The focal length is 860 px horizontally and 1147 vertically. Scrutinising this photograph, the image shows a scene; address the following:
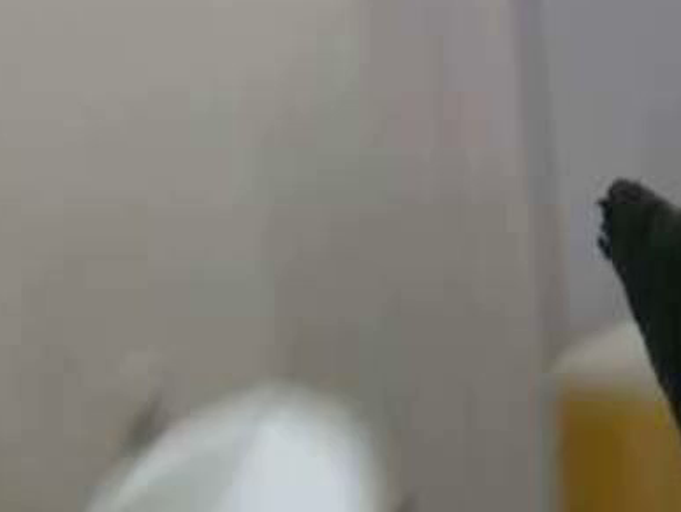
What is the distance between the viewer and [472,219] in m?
1.217

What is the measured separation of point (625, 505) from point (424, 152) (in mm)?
486

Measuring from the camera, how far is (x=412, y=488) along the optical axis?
1.387m

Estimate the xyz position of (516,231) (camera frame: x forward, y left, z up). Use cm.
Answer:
(116.3, -22.1, 2.6)

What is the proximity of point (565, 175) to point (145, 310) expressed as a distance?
728 millimetres

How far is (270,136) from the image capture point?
169.3cm

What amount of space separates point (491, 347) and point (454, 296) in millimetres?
76

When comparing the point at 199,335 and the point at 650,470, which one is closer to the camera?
the point at 650,470

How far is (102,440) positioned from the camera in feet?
4.712

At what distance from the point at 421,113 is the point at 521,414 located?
338 mm

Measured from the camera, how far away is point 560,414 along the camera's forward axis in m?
0.948

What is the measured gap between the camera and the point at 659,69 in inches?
51.54

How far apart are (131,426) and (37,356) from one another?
7.65 inches

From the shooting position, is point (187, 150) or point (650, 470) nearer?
point (650, 470)

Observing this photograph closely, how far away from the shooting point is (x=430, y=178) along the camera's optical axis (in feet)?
4.131

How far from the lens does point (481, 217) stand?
3.953ft

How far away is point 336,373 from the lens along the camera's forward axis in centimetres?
177.0

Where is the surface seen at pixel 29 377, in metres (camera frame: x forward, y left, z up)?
(1.361, 0.516, -0.152)

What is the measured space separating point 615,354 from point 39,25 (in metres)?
0.975

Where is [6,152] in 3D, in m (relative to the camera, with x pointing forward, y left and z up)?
(1.353, 0.556, 0.130)
